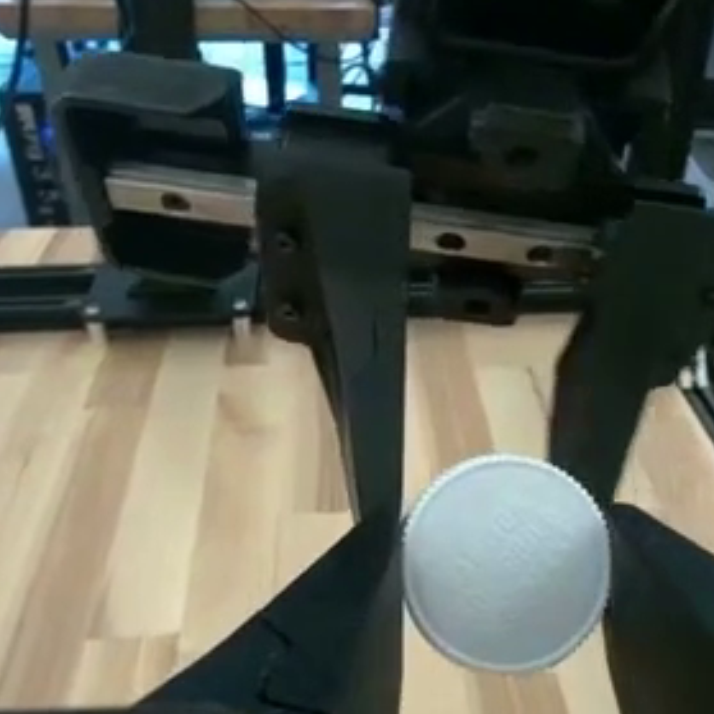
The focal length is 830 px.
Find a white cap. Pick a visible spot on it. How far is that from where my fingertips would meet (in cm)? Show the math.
Where the fingertips would meet: pixel (494, 549), depth: about 11.0 cm
White cap: pixel (502, 525), depth: about 10.0 cm
Forward = object depth - fingertip depth = 10.0 - 11.0 = -1.0 cm
Right of the fingertips: about 0.0 cm
Down from the fingertips: about -0.4 cm
Distance = sqrt(forward^2 + right^2 + down^2) = sqrt((-1.0)^2 + 0.0^2 + (-0.4)^2) = 1.1 cm
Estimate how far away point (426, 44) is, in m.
0.17
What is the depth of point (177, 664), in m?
0.39
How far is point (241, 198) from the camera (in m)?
0.18
